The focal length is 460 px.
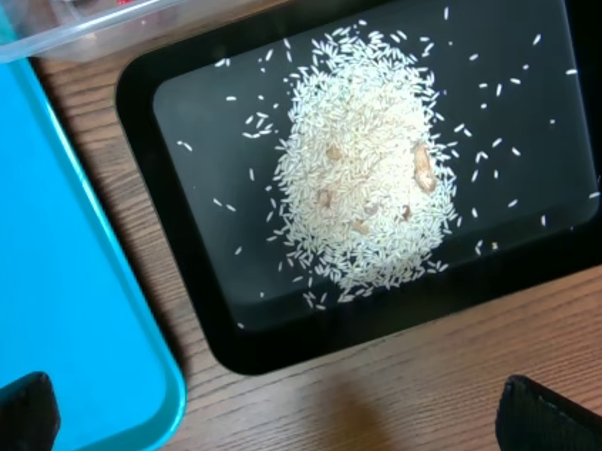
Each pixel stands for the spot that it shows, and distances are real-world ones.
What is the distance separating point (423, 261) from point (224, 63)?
0.172 meters

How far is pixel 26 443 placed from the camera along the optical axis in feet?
0.266

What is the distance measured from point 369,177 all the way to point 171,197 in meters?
0.119

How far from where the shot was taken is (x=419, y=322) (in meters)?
0.283

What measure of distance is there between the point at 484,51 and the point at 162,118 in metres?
0.193

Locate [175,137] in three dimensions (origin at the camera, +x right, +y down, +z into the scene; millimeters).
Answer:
(-75, -52, 271)

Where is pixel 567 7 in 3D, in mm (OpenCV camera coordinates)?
(154, -126, 276)

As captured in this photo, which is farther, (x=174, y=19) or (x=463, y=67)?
(x=463, y=67)

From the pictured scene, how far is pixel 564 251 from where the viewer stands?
29.6 cm

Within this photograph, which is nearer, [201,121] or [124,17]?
[124,17]

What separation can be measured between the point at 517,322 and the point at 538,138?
0.120 meters

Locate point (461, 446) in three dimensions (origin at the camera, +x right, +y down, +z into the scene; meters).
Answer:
(0.113, 0.156, 0.330)

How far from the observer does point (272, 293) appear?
0.971ft

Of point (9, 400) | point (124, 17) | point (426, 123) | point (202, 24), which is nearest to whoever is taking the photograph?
point (9, 400)

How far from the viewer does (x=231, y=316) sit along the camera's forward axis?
297 mm

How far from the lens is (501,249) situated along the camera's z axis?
30.3 centimetres

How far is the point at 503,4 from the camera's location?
27.2 centimetres

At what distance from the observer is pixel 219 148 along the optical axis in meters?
0.274

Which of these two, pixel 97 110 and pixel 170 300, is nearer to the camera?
pixel 97 110

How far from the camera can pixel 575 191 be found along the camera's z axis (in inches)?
11.82

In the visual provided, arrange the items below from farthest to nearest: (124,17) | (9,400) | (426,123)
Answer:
(426,123), (124,17), (9,400)

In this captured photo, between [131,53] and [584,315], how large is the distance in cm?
33.3

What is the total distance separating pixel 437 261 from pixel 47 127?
0.827ft
